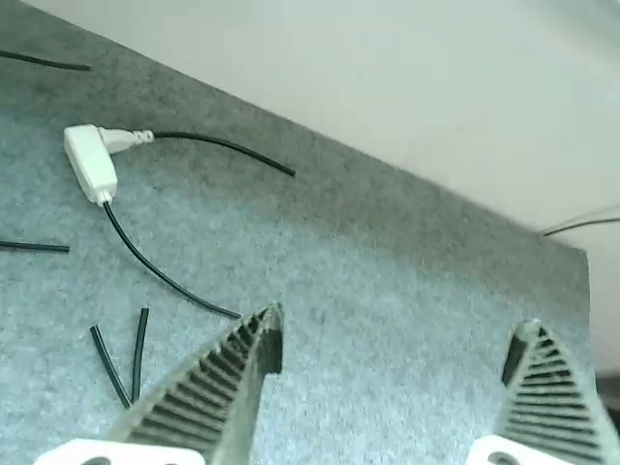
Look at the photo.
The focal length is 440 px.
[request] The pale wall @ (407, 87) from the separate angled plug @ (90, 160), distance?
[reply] The direct distance between the pale wall @ (407, 87) and the separate angled plug @ (90, 160) works out to 251 mm.
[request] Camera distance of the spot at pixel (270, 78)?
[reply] Relative to the camera, the spot at pixel (270, 78) sits at a depth of 387 mm.
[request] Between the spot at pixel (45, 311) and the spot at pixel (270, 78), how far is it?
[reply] The real-world distance between the spot at pixel (270, 78) and the spot at pixel (45, 311) is approximately 252 mm.
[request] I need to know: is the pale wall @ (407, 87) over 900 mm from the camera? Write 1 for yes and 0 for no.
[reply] 0
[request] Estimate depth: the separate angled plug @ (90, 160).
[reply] The separate angled plug @ (90, 160) lies at roughly 304 mm from the camera.
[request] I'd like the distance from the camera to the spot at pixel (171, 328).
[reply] The estimated depth of the spot at pixel (171, 328) from the camera is 317 mm.
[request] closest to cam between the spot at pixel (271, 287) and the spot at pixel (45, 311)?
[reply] When the spot at pixel (271, 287) and the spot at pixel (45, 311) are compared by distance to the camera, the closer is the spot at pixel (45, 311).
